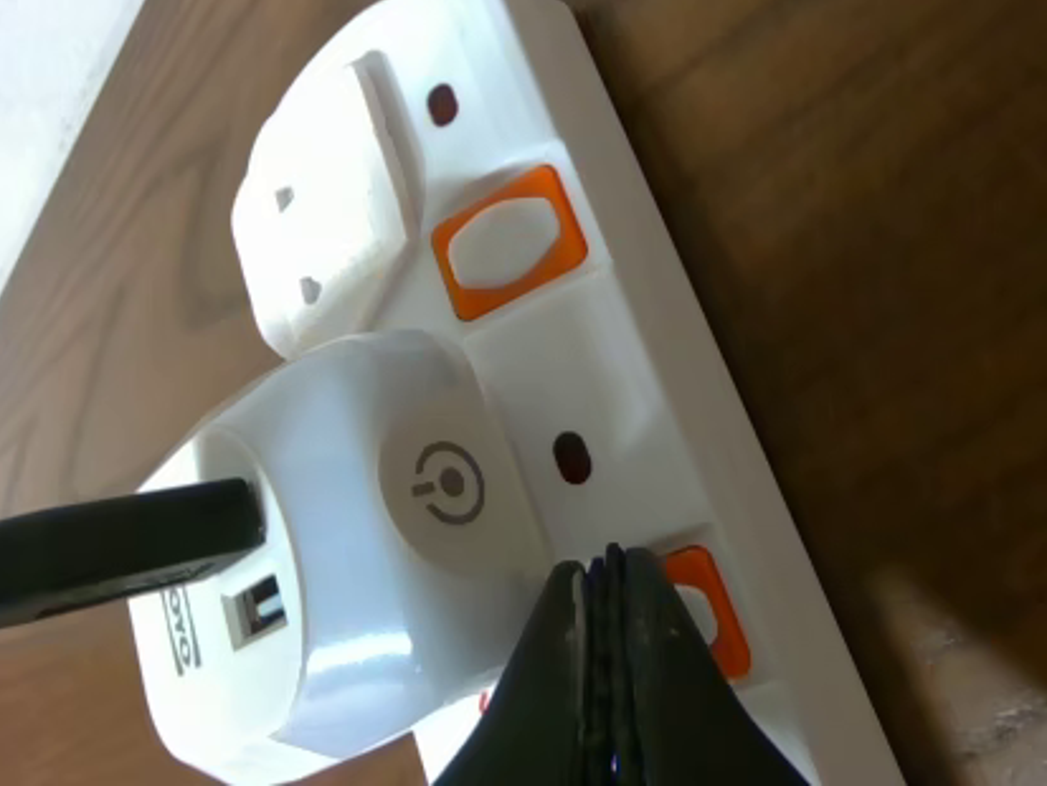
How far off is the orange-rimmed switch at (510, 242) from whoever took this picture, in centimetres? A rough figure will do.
Along the camera's viewing axis, the orange-rimmed switch at (510, 242) is 12 centimetres out.
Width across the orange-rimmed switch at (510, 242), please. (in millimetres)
The orange-rimmed switch at (510, 242) measures 15 millimetres across.
